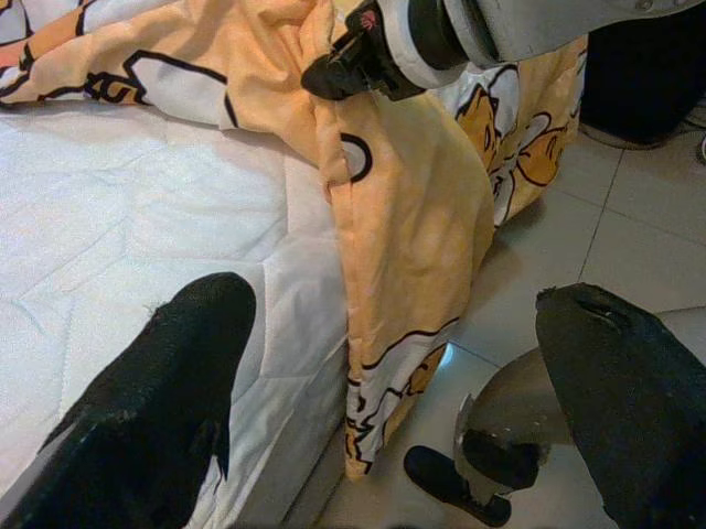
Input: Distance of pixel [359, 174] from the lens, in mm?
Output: roughly 349 millimeters
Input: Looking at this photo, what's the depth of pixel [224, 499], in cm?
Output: roughly 29.9 centimeters
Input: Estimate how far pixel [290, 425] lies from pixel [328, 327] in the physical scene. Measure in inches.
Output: roughly 3.5 inches
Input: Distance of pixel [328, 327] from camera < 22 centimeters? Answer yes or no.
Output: no
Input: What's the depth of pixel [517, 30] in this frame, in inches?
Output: roughly 7.8 inches
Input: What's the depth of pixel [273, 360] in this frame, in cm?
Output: roughly 33.1 centimeters
